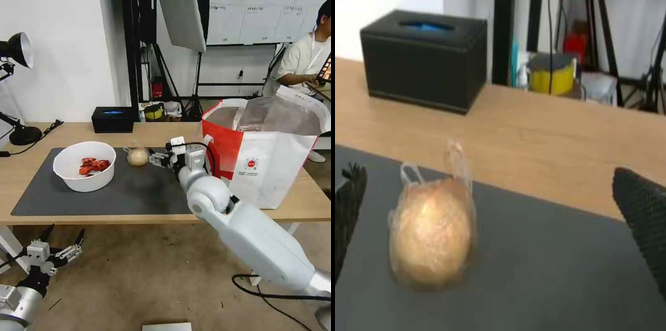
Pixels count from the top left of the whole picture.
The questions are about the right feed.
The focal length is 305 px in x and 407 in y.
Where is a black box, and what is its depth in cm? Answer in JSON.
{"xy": [426, 59], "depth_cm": 50.3}
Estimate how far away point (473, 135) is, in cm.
47.5
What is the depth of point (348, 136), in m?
0.482
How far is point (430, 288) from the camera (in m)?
0.294
